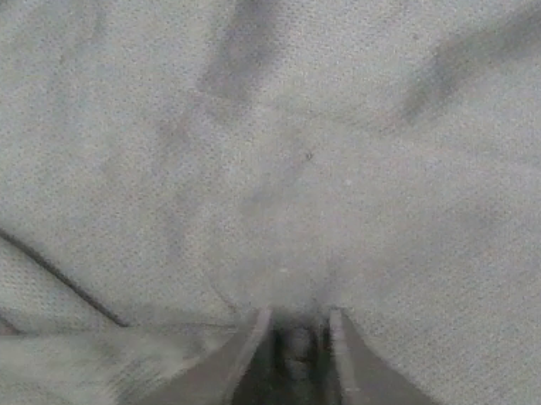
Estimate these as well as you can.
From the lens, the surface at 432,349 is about 15 cm away.
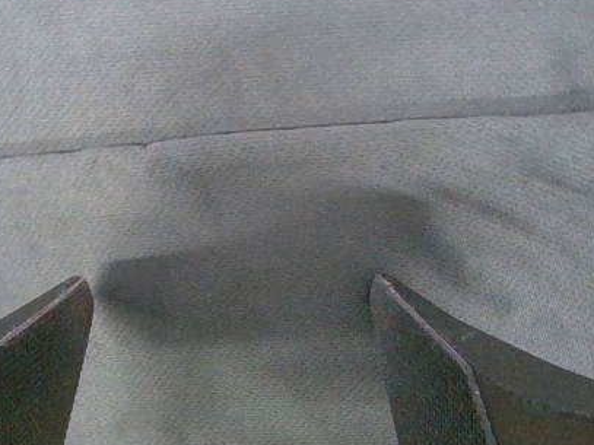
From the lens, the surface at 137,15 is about 14 cm away.
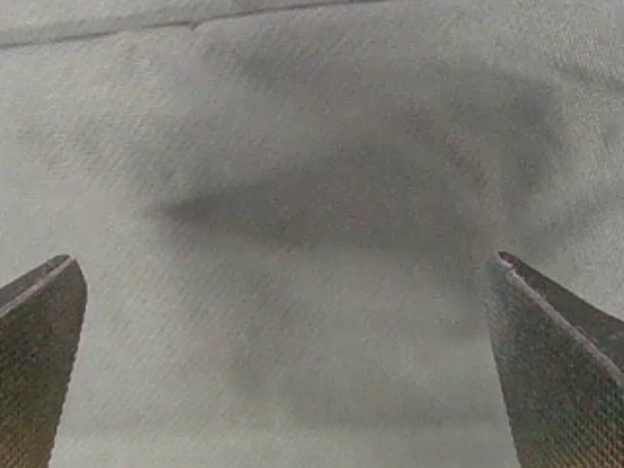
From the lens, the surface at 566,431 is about 11 cm away.
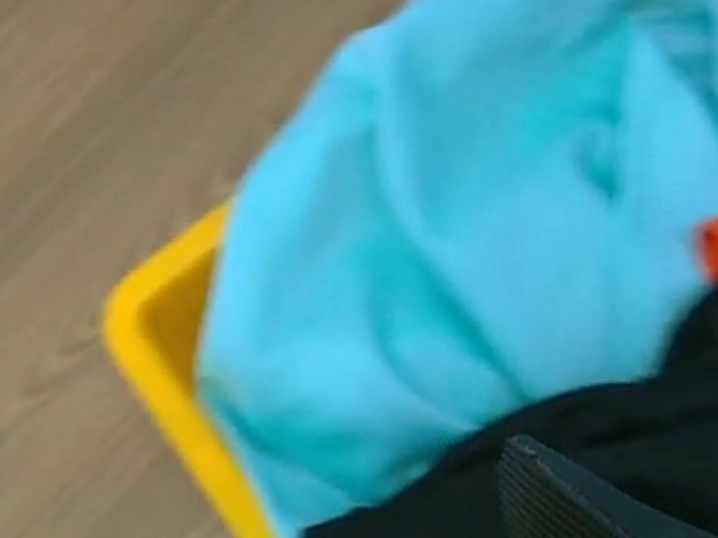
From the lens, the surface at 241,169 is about 36 cm away.
